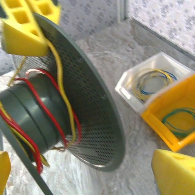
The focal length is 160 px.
> Is the small white plastic bin at (128, 96) less than 300 millimetres from where the fingers end?
[A] Yes
[B] No
[B]
> How far is the orange-yellow plastic bin at (160, 130) from the end effector fingertips?
[A] 516 millimetres
[B] 734 millimetres
[C] 363 millimetres
[D] 256 millimetres
[C]
